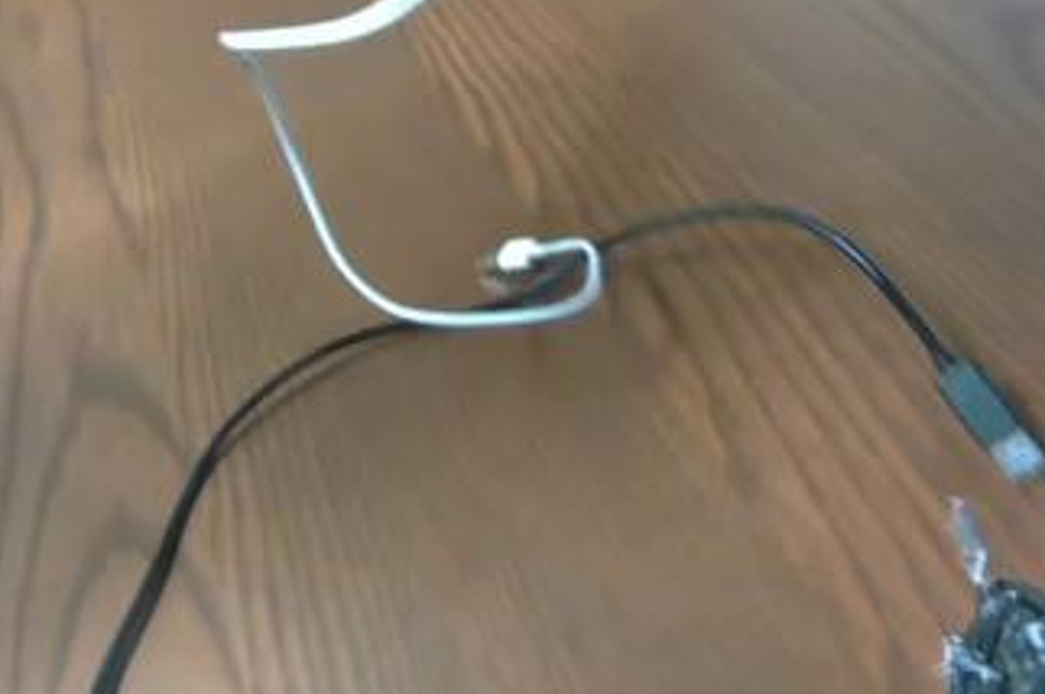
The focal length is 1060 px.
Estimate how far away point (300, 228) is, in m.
0.527
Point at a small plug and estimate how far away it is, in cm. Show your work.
Location: (984, 410)
Edges: (945, 365), (1043, 478)
Apparent size = sqrt((1043 - 945)^2 + (478 - 365)^2) = 150 px
Real size ≈ 4.7 cm
Distance from the camera = focal length * real size / apparent size = 1060 * 4.7 / 150 = 33.2 cm
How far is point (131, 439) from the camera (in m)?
0.453
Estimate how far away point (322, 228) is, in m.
0.521
